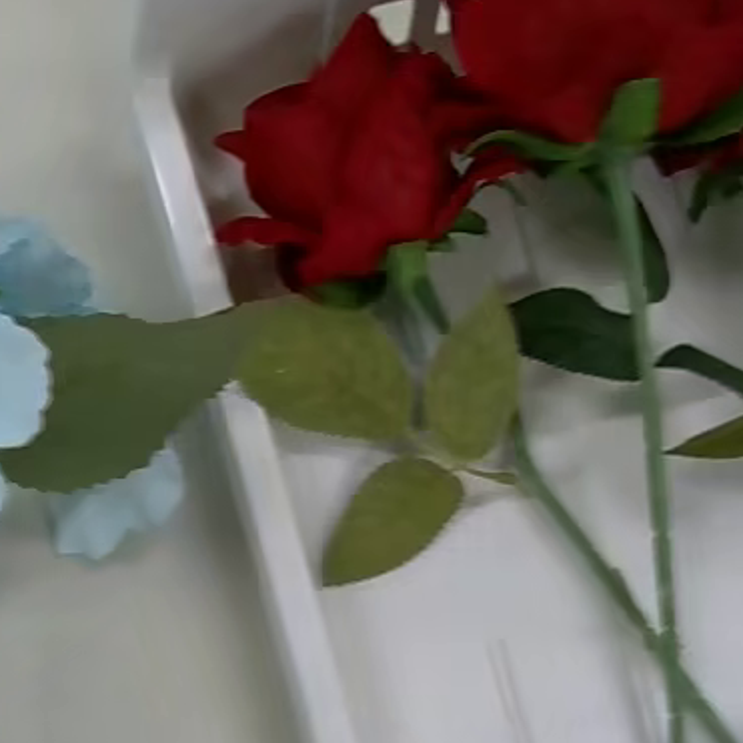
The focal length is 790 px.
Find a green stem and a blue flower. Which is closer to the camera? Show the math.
Green stem: at (615, 175), depth: about 22.4 cm
Blue flower: at (95, 523), depth: about 27.9 cm
Compare the depths: 22.4 < 27.9
Closer to the camera: green stem
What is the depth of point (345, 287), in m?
0.248
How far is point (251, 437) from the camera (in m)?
0.248
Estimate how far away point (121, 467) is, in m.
0.257
